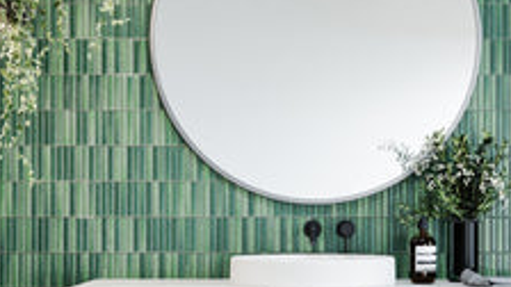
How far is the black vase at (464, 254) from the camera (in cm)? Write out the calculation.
Edge pixels: (460, 220), (459, 279)
True size ≈ 15.3 cm
Apparent size = √((460 − 459)² + (279 − 220)²) = 59 px
Focal length ≈ 1110 px
Depth = focal length × true size ÷ apparent size = 1110 × 15.3 ÷ 59 = 287.8 cm
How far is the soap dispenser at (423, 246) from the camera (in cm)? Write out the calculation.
Edge pixels: (423, 217), (423, 283)
True size ≈ 16.6 cm
Apparent size = 283 − 217 = 66 px
Depth = focal length × true size ÷ apparent size = 1110 × 16.6 ÷ 66 = 279.2 cm
